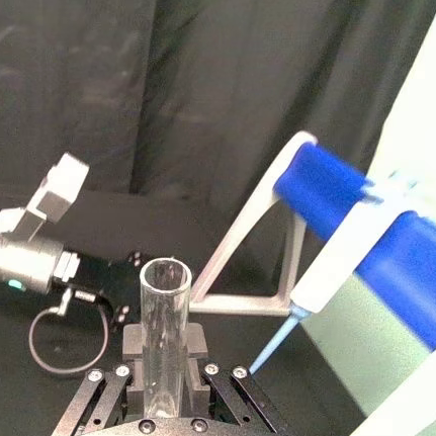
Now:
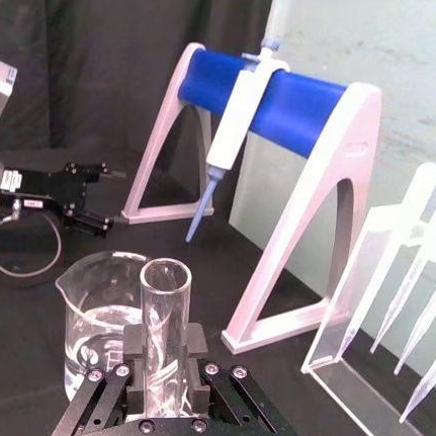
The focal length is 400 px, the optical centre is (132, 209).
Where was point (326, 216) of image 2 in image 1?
hidden
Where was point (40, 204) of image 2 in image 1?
[92, 298]
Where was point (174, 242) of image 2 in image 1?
[241, 344]
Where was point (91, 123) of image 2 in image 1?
[176, 173]
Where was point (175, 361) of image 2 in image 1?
moved
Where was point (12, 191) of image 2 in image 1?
[65, 281]
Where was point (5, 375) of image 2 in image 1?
out of view
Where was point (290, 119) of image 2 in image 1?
[414, 284]
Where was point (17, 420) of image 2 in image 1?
out of view
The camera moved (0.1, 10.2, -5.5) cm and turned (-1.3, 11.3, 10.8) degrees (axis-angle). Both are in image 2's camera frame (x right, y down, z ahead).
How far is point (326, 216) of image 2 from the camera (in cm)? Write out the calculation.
Match in image 1: hidden, so can't triangulate
Estimated depth ≈ 84.2 cm
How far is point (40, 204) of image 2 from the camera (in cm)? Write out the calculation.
Match in image 1: (92, 298)
Lens distortion: small
Without the rotation = (92, 298) rotated by (1.3, -11.3, -10.8) degrees = (28, 305)
Disparity in y = 305 - 204 = 101 px
Pixels from centre = 305 - 209 = 96 px
Depth = (focal length × move down - pixels from centre × move ahead) / disparity = (400 × 10.2 - 96 × (-5.5)) / 101 = (4080 - (-528)) / 101 = 4608 / 101 = 45.6 cm
